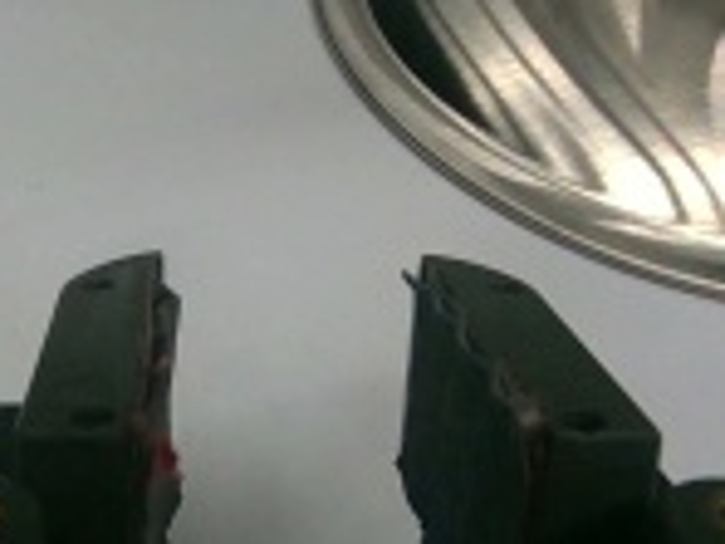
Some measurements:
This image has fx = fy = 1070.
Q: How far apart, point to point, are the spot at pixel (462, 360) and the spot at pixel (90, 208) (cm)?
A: 8.6 cm
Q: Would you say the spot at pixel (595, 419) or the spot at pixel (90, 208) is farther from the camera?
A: the spot at pixel (90, 208)
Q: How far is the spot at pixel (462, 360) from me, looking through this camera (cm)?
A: 8.8 cm
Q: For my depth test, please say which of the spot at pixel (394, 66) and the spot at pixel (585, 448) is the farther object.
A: the spot at pixel (394, 66)
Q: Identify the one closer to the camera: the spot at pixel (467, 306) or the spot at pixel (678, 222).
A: the spot at pixel (467, 306)
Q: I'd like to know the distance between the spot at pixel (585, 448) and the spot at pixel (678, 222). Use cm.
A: 10.9 cm
